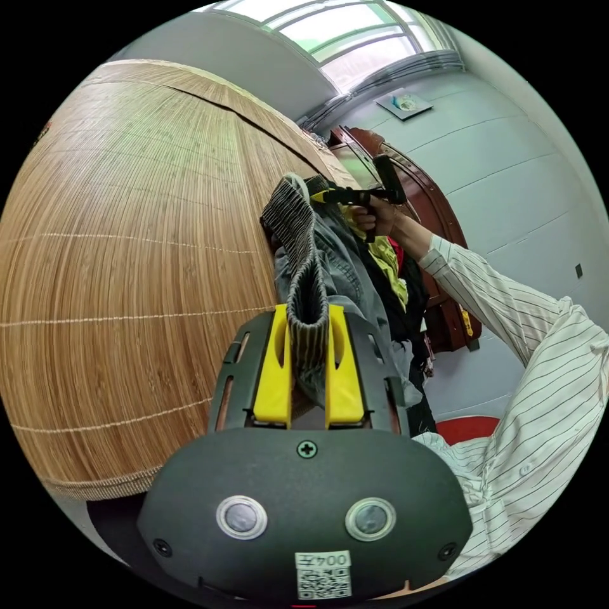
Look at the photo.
Q1. what depth is the point at x=263, y=292 at
a: 106 millimeters
b: 206 millimeters
c: 773 millimeters
d: 399 millimeters
A1. b

Q2. Do you think the point at x=171, y=248 or the point at x=201, y=423 is closer to the camera?
a: the point at x=201, y=423
b: the point at x=171, y=248
A2. a

Q3. the point at x=186, y=278 or the point at x=279, y=157 nearer to camera
a: the point at x=279, y=157
b: the point at x=186, y=278
A3. b

Q4. If I'm looking through this camera, how far away is the point at x=225, y=286?
a: 498 millimeters
b: 172 millimeters
c: 293 millimeters
A4. b

Q5. Camera distance of the point at x=366, y=393?
a: 38 millimeters
b: 22 millimeters
c: 68 millimeters
d: 12 millimeters
A5. c

